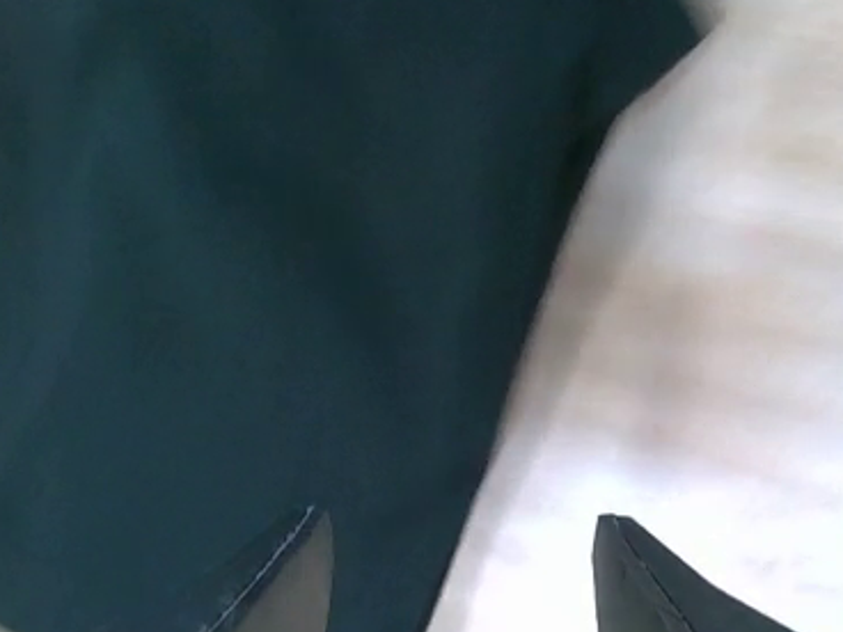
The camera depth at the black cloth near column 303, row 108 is 0.217 m.
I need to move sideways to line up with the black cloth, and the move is 0.039 m left.
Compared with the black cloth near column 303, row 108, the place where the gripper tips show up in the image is lower.
